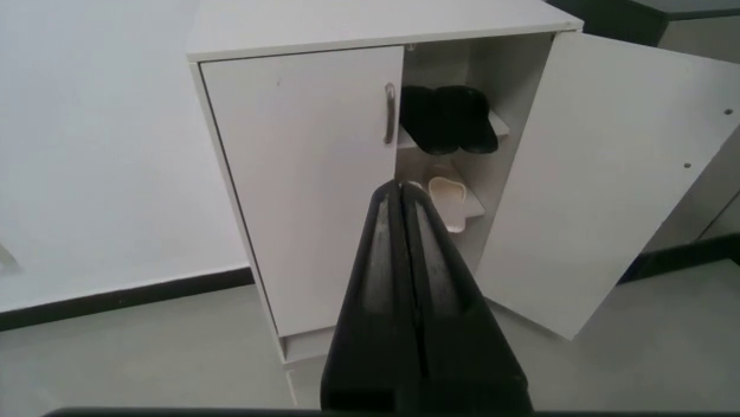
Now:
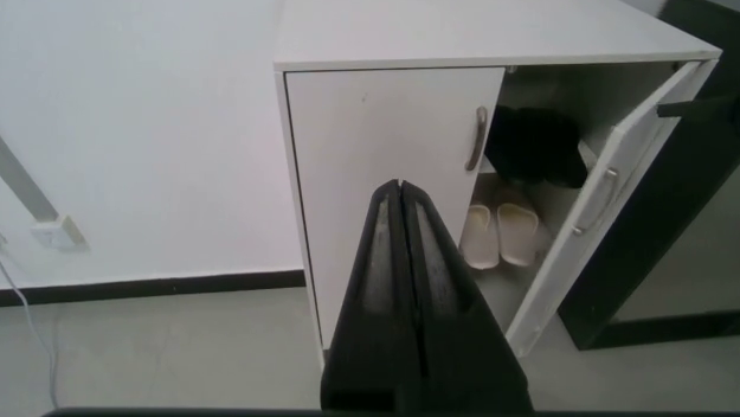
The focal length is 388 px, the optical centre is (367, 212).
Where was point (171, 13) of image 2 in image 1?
[81, 17]
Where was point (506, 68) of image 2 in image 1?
[405, 46]
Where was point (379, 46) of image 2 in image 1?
[287, 34]
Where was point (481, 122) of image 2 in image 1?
[391, 98]
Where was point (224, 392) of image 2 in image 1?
[185, 396]
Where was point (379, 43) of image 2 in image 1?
[287, 31]
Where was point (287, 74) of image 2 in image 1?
[201, 64]
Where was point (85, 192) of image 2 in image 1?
[9, 210]
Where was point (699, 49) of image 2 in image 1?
[565, 20]
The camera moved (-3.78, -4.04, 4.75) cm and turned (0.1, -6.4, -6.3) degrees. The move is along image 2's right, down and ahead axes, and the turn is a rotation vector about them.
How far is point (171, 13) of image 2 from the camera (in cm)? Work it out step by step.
Same point in image 1: (81, 17)
Lens distortion: small
With the camera's turn undone = (81, 17) rotated by (-0.1, 6.4, 6.3) degrees = (164, 5)
Parallax in y = 5 - 13 = -8 px, too small to triangulate
Estimated depth ≈ 68.2 cm
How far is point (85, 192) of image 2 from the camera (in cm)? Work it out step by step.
Same point in image 1: (9, 210)
Lens distortion: small
With the camera's turn undone = (9, 210) rotated by (-0.1, 6.4, 6.3) degrees = (84, 177)
Parallax in y = 177 - 192 = -15 px
Pixels from centre = 177 - 212 = -35 px
Depth = (focal length · move down - pixels from centre · move ahead) / parallax = (388 · (-4.04) - (-35) · 4.75) / (-15) = (-1567.52 - (-166.25)) / (-15) = -1401.27 / (-15) = 93.4 cm
